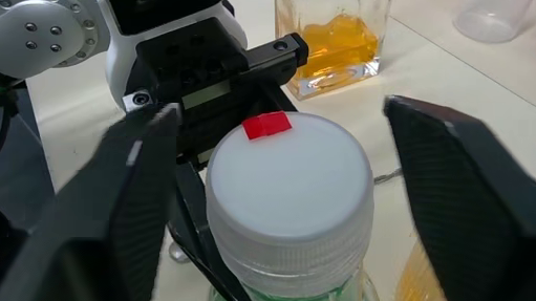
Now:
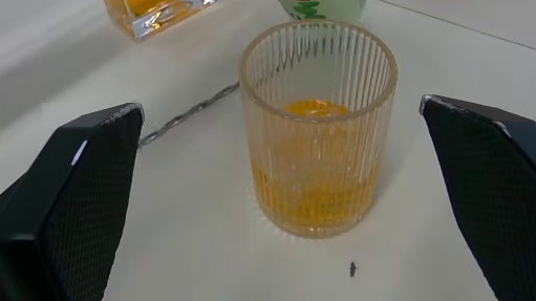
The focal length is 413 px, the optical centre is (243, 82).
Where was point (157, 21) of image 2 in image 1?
[320, 84]
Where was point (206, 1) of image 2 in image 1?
[367, 72]
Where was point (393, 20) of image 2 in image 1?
out of view
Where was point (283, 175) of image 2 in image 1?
out of view
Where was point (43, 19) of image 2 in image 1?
hidden
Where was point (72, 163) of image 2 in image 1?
on the gripper
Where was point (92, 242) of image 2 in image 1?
on the gripper
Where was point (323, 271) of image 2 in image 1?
out of view
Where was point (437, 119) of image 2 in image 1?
on the gripper
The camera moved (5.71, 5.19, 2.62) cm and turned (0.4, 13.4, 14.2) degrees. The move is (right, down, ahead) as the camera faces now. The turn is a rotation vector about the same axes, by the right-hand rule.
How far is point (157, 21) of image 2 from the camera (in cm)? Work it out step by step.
Same point in image 1: (320, 84)
Lens distortion: small
With the camera's turn undone = (320, 84) rotated by (-0.4, -13.4, -14.2) degrees = (222, 80)
Parallax in x = 222 − 157 = 65 px
Pixels from centre = 222 − 243 = -21 px
Depth = (focal length × move right − pixels from centre × move ahead) / parallax = (413 × 5.71 − (-21) × 2.62) / 65 = (2358.23 − (-55.02)) / 65 = 2413.25 / 65 = 37.1 cm
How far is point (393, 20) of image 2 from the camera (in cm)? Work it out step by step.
Same point in image 1: out of view, so can't triangulate
Estimated depth ≈ 35.3 cm
